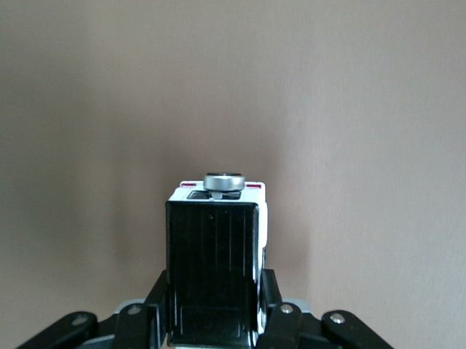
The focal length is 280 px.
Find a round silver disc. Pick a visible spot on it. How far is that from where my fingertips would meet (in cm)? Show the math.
Where the fingertips would meet: at (217, 284), depth: about 16.4 cm
Round silver disc: at (215, 182), depth: about 13.0 cm
Ahead = object depth - fingertip depth = 13.0 - 16.4 = -3.4 cm
Right of the fingertips: about 0.1 cm
Down from the fingertips: about -6.0 cm
Total distance = sqrt(ahead^2 + right^2 + down^2) = sqrt((-3.4)^2 + 0.1^2 + (-6.0)^2) = 6.9 cm
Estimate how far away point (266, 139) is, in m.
0.165
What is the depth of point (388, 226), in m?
0.163
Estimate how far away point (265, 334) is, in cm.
9.2
